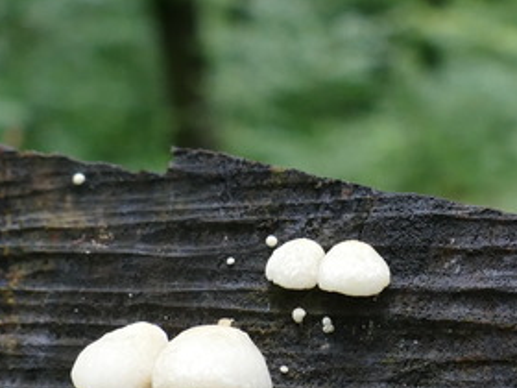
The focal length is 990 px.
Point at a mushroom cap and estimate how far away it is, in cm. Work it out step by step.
Location: (211, 366)
Edges: (154, 368), (266, 366)
Apparent span = sqrt((266 - 154)^2 + (368 - 366)^2) = 112 px
Actual span ≈ 1.5 cm
Distance from the camera = focal length * actual span / apparent span = 990 * 1.5 / 112 = 13.3 cm
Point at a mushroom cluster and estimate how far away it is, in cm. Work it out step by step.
Location: (174, 366)
Edges: (74, 364), (266, 368)
Apparent span = sqrt((266 - 74)^2 + (368 - 364)^2) = 192 px
Actual span ≈ 2.6 cm
Distance from the camera = focal length * actual span / apparent span = 990 * 2.6 / 192 = 13.4 cm
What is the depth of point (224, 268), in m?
0.143
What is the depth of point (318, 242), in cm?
13.9
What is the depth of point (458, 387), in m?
0.132
